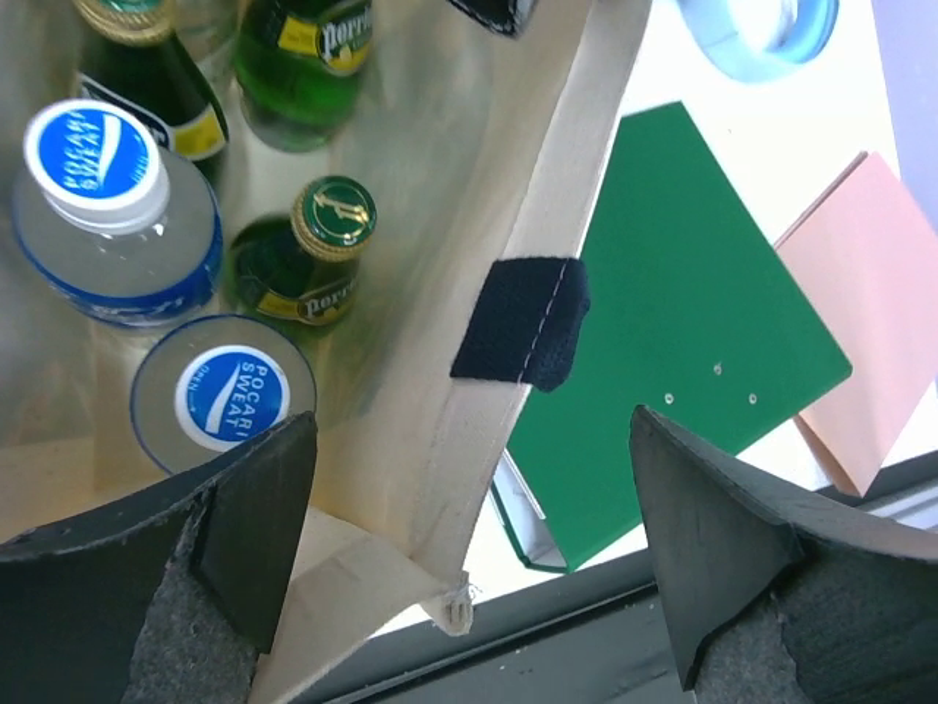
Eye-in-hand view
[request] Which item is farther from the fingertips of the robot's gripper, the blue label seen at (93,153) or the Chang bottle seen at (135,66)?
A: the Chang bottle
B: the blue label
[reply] A
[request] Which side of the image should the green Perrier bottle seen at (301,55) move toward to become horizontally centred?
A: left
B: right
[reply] B
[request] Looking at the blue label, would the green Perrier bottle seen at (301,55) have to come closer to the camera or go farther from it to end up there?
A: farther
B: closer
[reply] B
